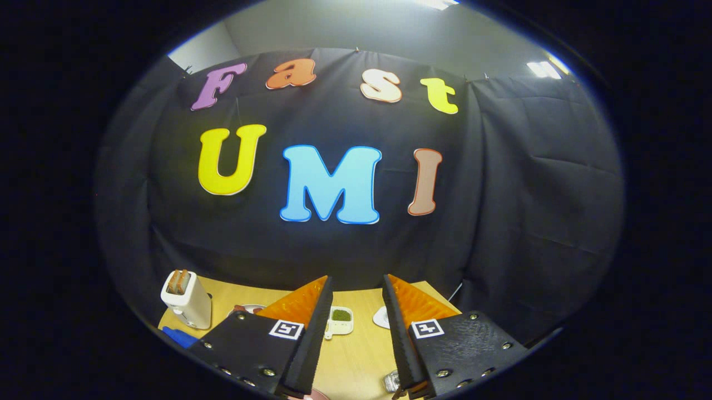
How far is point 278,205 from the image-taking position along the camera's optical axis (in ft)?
1.836

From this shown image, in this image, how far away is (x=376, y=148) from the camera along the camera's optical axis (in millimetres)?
607

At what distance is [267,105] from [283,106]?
0.067 m

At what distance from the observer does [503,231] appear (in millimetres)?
663

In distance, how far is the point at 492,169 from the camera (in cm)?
71.7

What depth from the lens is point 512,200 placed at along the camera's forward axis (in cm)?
63.1

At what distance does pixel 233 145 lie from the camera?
48.0 centimetres

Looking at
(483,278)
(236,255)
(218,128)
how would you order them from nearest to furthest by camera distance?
(218,128) < (236,255) < (483,278)

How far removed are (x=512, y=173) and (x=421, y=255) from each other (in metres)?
0.645

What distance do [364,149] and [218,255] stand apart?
751 mm

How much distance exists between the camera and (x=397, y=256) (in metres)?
0.713

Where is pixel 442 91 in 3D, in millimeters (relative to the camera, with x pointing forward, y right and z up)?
(633, 393, 614)

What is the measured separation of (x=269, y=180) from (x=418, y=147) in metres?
0.564

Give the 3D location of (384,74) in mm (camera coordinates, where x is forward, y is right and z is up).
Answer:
(553, 96, 613)

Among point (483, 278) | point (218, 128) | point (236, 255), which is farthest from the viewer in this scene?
point (483, 278)

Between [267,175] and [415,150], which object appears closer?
[267,175]

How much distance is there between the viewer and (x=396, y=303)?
0.094 meters

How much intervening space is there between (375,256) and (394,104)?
0.698 meters

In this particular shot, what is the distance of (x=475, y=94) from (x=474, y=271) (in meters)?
1.177

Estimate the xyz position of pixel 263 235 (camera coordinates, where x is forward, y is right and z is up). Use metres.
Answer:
(0.561, -0.348, -0.137)

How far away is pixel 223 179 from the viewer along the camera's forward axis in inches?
19.39

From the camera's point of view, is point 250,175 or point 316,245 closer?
point 250,175
